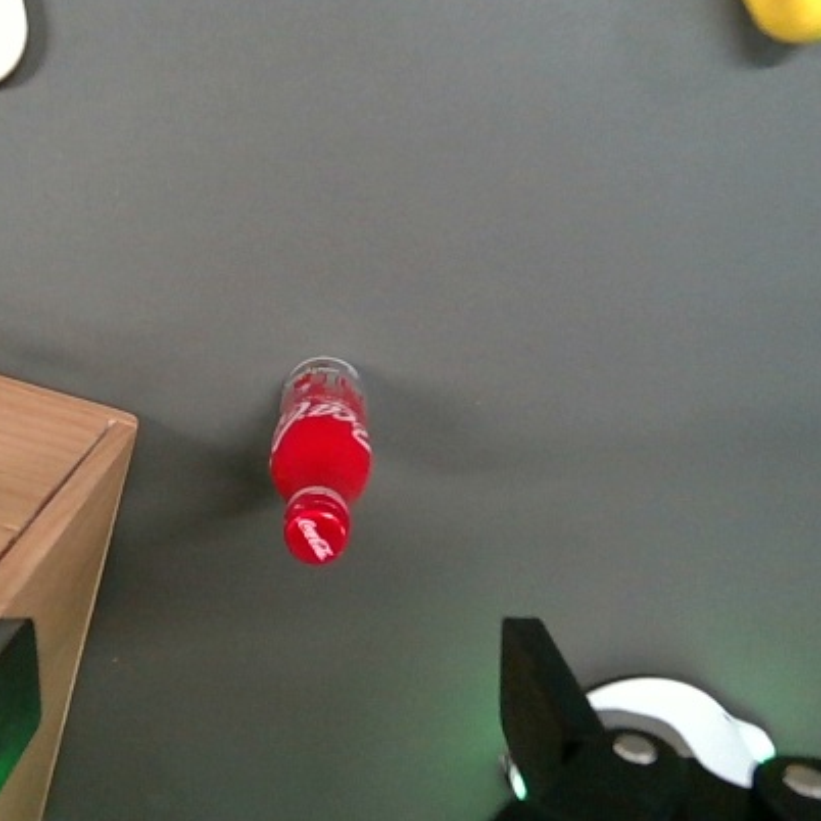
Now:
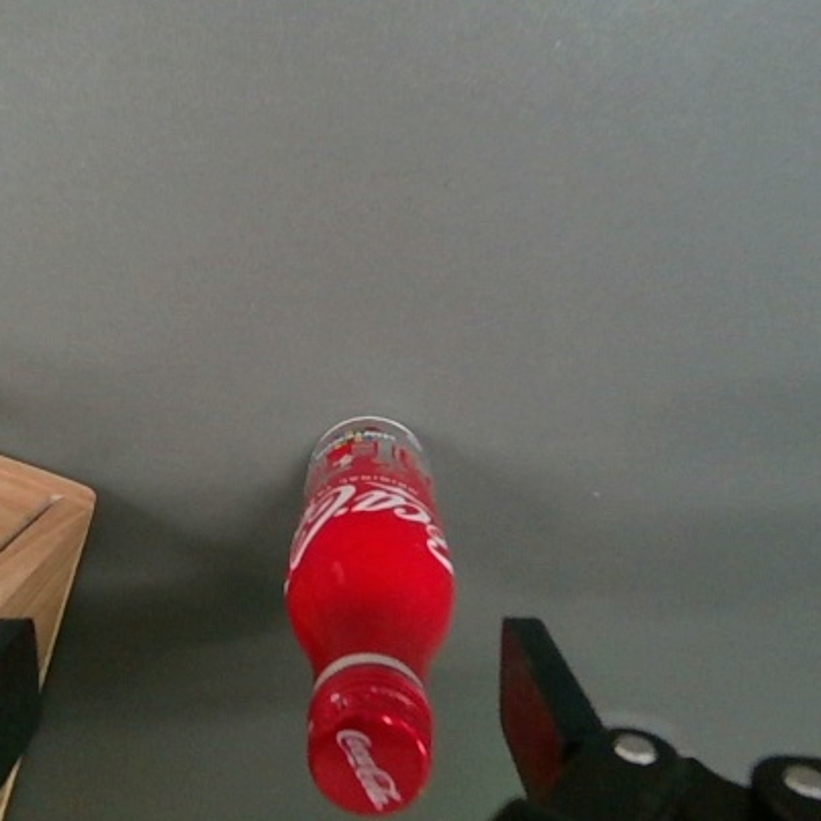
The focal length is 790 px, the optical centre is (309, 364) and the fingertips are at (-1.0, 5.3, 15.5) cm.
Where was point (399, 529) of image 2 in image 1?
[336, 425]
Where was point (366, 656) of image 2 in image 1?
[316, 488]
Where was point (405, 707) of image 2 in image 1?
[335, 511]
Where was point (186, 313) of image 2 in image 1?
[194, 292]
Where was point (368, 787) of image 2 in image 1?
[315, 548]
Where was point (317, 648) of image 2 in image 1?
[288, 486]
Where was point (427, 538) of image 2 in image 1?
[353, 429]
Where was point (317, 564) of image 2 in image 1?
[287, 445]
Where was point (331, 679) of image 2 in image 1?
[296, 499]
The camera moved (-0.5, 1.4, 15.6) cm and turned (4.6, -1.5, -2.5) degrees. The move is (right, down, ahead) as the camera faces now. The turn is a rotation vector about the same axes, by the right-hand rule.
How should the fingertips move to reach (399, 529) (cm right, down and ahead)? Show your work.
Match in image 1: (336, 425)
Lens distortion: small
Without the rotation = (336, 425) rotated by (-4.6, 1.5, 2.5) degrees = (353, 491)
Disparity in x = 353 − 399 = -46 px
Pixels from centre = 353 − 309 = 44 px
Depth = (focal length × move right − pixels from centre × move ahead) / disparity = (790 × (-0.5) − 44 × 15.6) / (-46) = (-395 − 686.4) / (-46) = -1081.4 / (-46) = 23.5 cm
Right of the camera = (x − centre x) × depth / focal length = (399 − 309) × 23.5 / 790 = 2.7 cm
Down from the camera = (y − centre y) × depth / focal length = (529 − 364) × 23.5 / 790 = 4.9 cm
Offset = (right, down, depth) − fingertips = (2.7, 4.9, 23.5) − (-1.0, 5.3, 15.5) = (3.7, -0.4, 8.0) cm
Between the fingers? no
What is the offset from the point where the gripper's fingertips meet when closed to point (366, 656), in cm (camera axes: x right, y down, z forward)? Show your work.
Match in image 1: (316, 488)
Lens distortion: small
Without the rotation = (316, 488) rotated by (-4.6, 1.5, 2.5) degrees = (330, 555)
Disparity in y = 555 − 656 = -101 px
Pixels from centre = 555 − 364 = 191 px
Depth = (focal length × move down − pixels from centre × move ahead) / disparity = (790 × 1.4 − 191 × 15.6) / (-101) = (1106 − 2979.6) / (-101) = -1873.6 / (-101) = 18.6 cm
Right of the camera = (x − centre x) × depth / focal length = (366 − 309) × 18.6 / 790 = 1.3 cm
Down from the camera = (y − centre y) × depth / focal length = (656 − 364) × 18.6 / 790 = 6.9 cm
Offset = (right, down, depth) − fingertips = (1.3, 6.9, 18.6) − (-1.0, 5.3, 15.5) = (2.3, 1.6, 3.1) cm
Between the fingers? no
